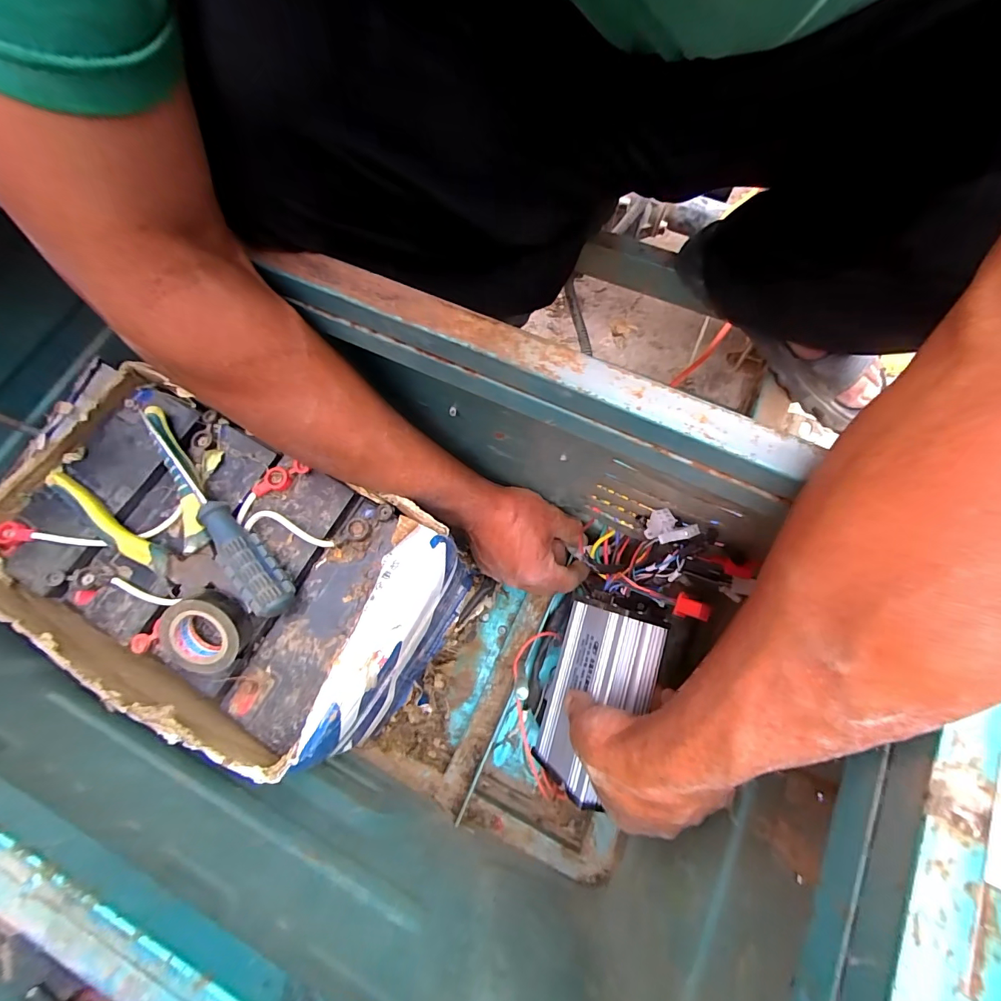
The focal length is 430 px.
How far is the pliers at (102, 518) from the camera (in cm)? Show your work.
Opposite edges: (44, 479), (175, 524)
Physical size across the line of sight ≈ 10.2 cm
Apparent size = √((175 - 44)² + (524 - 479)²) = 139 px
Distance from the camera = focal length × physical size / apparent size = 430 × 10.2 / 139 = 31.6 cm
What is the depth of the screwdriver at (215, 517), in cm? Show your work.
Opposite edges: (142, 409), (291, 606)
Physical size across the line of sight ≈ 18.1 cm
Apparent size = √((291 - 142)² + (606 - 409)²) = 247 px
Distance from the camera = focal length × physical size / apparent size = 430 × 18.1 / 247 = 31.5 cm
